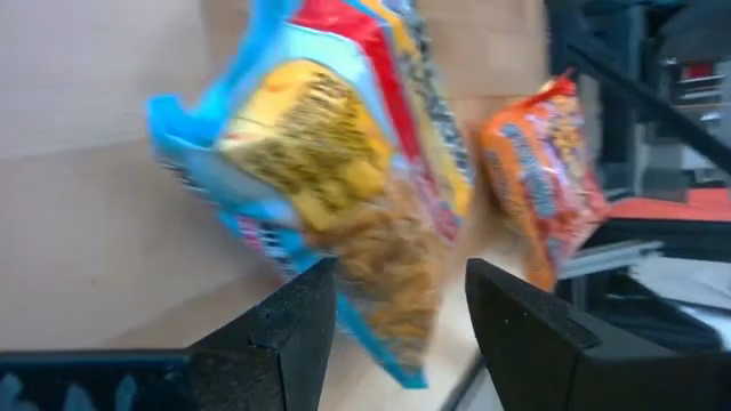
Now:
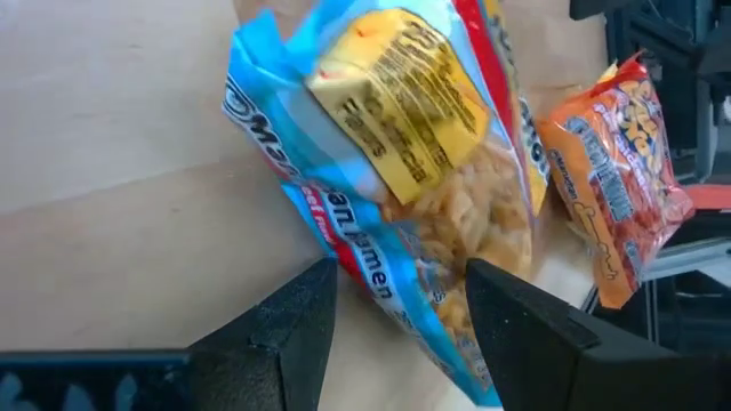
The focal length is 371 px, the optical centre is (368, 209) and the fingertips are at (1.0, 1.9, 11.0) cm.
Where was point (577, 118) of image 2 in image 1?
[512, 124]
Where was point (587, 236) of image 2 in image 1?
[518, 231]
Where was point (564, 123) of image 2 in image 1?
[501, 129]
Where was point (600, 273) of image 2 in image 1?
[529, 265]
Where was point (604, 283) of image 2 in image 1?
[532, 274]
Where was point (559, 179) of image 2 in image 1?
[494, 178]
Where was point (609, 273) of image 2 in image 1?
[535, 265]
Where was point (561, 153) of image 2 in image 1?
[497, 155]
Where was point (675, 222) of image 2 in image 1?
[593, 222]
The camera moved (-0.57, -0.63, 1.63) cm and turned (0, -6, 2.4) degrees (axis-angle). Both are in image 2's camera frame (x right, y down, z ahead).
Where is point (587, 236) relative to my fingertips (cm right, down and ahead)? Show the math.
Same point in image 1: (518, 231)
Lens distortion: small
With the camera's turn undone = (518, 231) rotated by (0, 6, -2.4) degrees = (566, 225)
Shift in x = 566 − 587 = -21 px
Pixels from centre = 566 − 368 = 198 px
Depth = (focal length × move right − pixels from centre × move ahead) ÷ shift = (371 × (-0.57) − 198 × 1.63) ÷ (-21) = (-211.47 − 322.74) ÷ (-21) = -534.21 ÷ (-21) = 25.4 cm
Right of the camera = (x − centre x) × depth ÷ focal length = (587 − 368) × 25.4 ÷ 371 = 15.0 cm
Down from the camera = (y − centre y) × depth ÷ focal length = (236 − 209) × 25.4 ÷ 371 = 1.8 cm
From the fingertips = (right, down, depth) − fingertips = (15.0, 1.8, 25.4) − (1.0, 1.9, 11.0) = (14.0, -0.1, 14.4) cm
If I closed now, would that point be between the fingertips? no
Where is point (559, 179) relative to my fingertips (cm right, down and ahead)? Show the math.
Same point in image 1: (494, 178)
Lens distortion: small
With the camera's turn undone = (494, 178) rotated by (0, 6, -2.4) degrees = (538, 170)
Shift in x = 538 − 559 = -21 px
Pixels from centre = 538 − 368 = 170 px
Depth = (focal length × move right − pixels from centre × move ahead) ÷ shift = (371 × (-0.57) − 170 × 1.63) ÷ (-21) = (-211.47 − 277.1) ÷ (-21) = -488.57 ÷ (-21) = 23.3 cm
Right of the camera = (x − centre x) × depth ÷ focal length = (559 − 368) × 23.3 ÷ 371 = 12.0 cm
Down from the camera = (y − centre y) × depth ÷ focal length = (179 − 209) × 23.3 ÷ 371 = -1.9 cm
From the fingertips = (right, down, depth) − fingertips = (12.0, -1.9, 23.3) − (1.0, 1.9, 11.0) = (11.0, -3.8, 12.3) cm
If I closed now, would that point be between the fingertips? no
